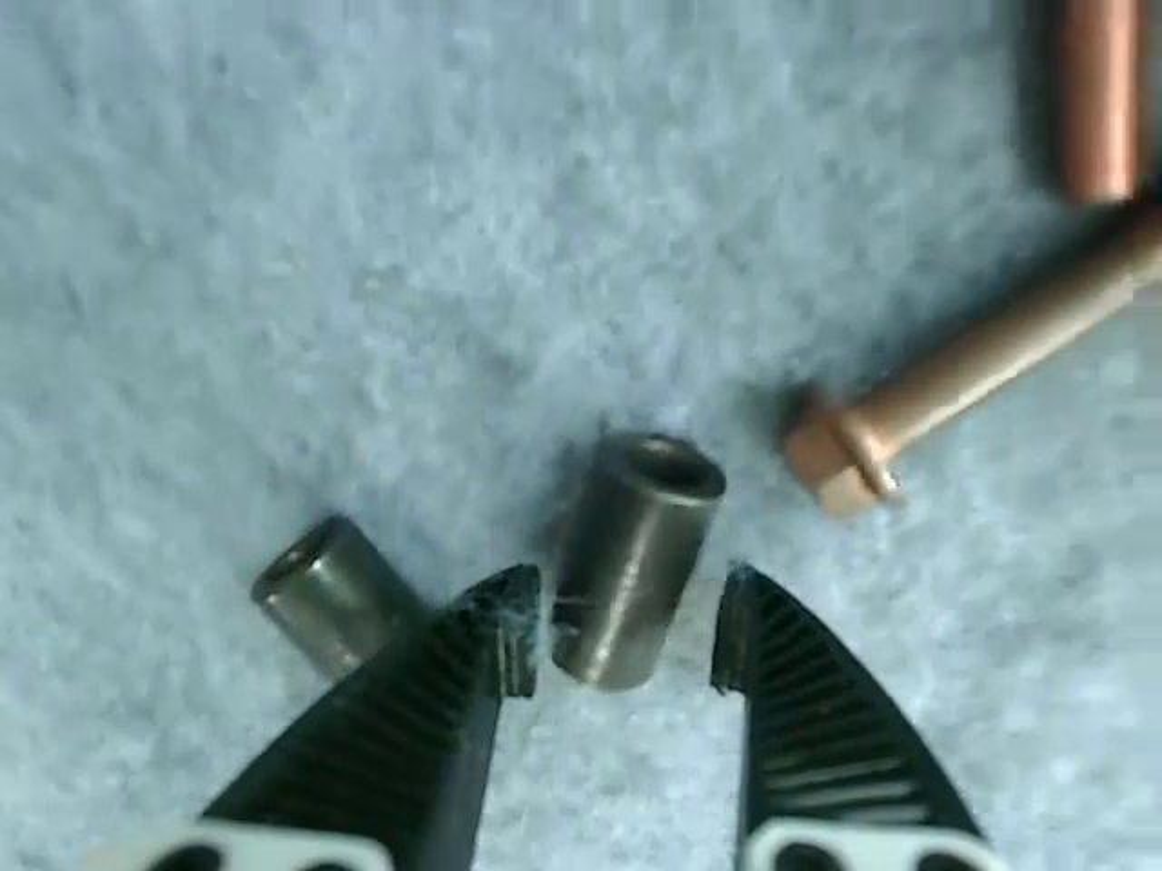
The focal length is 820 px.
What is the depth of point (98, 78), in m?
0.100
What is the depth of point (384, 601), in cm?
12.0
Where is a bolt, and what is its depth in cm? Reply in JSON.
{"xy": [965, 374], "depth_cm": 10.2}
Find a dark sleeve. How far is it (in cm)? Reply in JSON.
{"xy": [636, 545], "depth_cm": 10.7}
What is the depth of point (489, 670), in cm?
10.8
